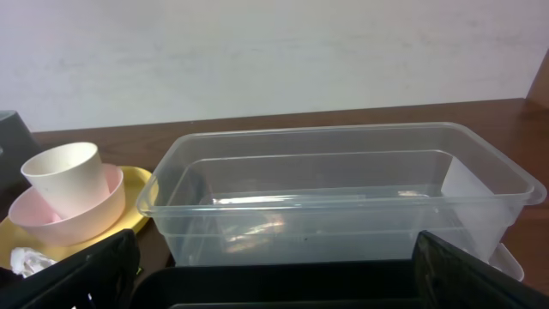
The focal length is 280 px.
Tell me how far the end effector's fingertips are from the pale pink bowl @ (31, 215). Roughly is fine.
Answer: 35 cm.
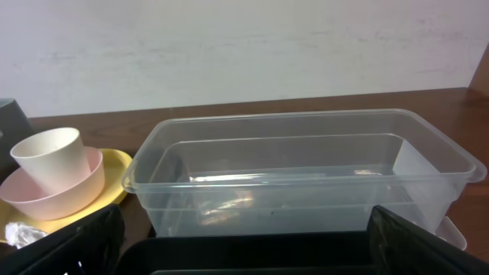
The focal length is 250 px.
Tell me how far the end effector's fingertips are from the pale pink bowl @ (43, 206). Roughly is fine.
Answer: 31 cm.
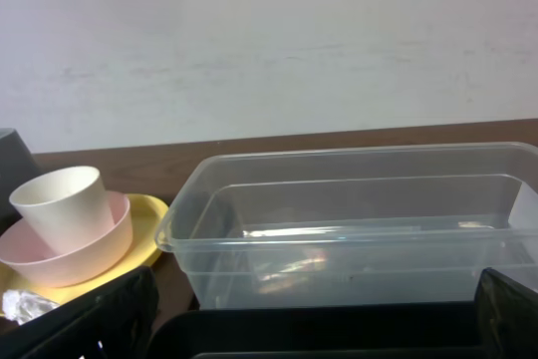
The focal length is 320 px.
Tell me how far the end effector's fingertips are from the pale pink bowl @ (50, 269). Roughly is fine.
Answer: 31 cm.
